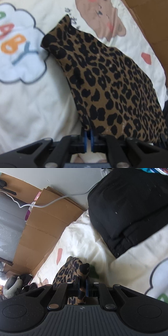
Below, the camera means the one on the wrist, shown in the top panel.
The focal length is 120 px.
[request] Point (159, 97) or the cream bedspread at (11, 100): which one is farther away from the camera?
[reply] Probably point (159, 97).
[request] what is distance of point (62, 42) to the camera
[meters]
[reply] Somewhere near 0.203 meters.
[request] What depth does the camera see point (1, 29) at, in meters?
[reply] 0.160 meters or so.
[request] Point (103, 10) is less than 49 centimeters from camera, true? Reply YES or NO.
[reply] YES
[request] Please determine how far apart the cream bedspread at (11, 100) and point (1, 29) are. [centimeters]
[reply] About 12.8 centimeters, straight-line.
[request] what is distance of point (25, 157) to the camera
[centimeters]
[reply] I'd estimate 5.8 centimeters.
